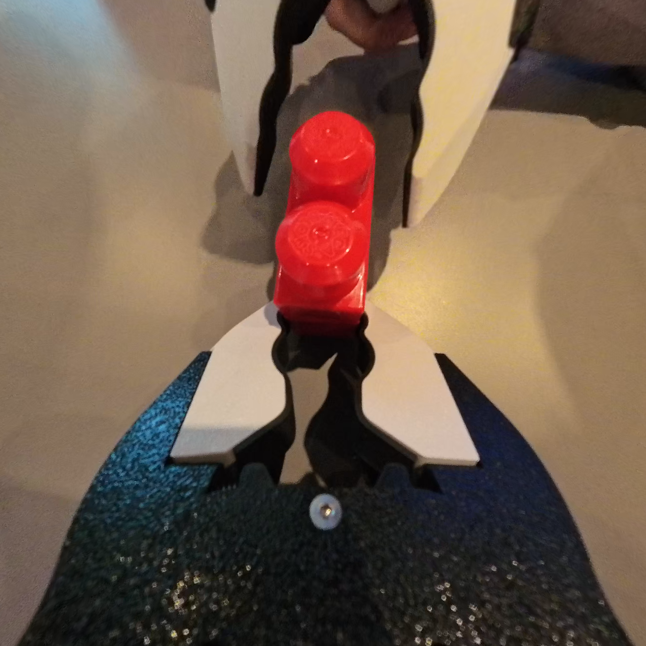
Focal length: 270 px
What is the depth value of the beige table near (105, 244)? (Unit: m) Number only.
Answer:
0.161
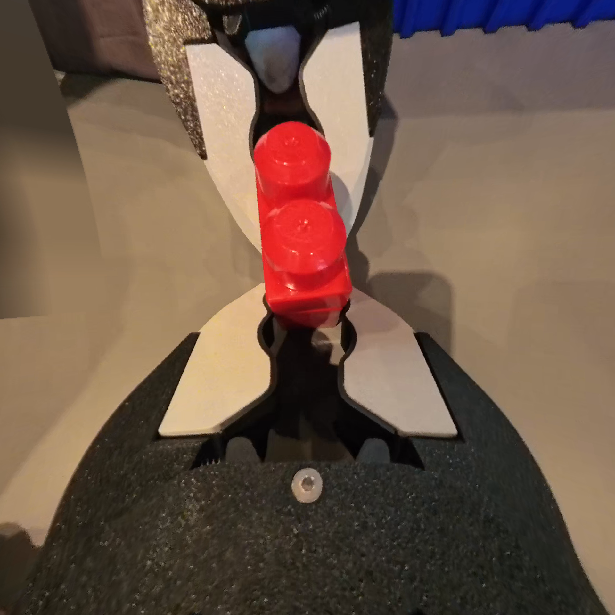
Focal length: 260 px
What is the depth value of the surface at (456, 334)? (Unit: m) Number only.
Answer:
0.141
